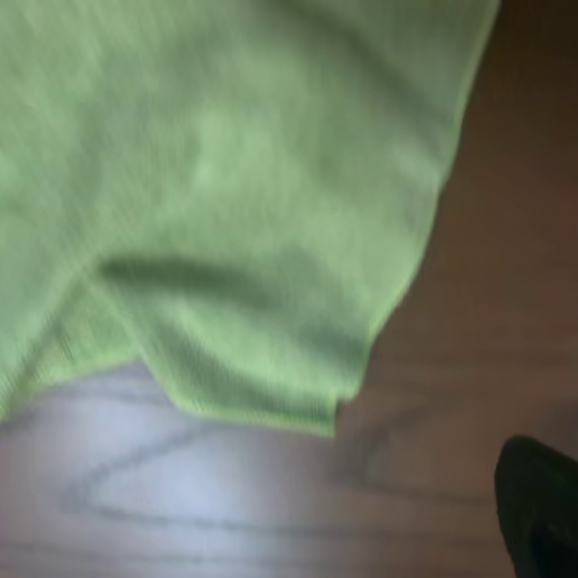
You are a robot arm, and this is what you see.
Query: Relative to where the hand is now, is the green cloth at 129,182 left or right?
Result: left
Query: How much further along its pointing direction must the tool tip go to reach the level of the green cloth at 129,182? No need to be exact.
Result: 16 centimeters
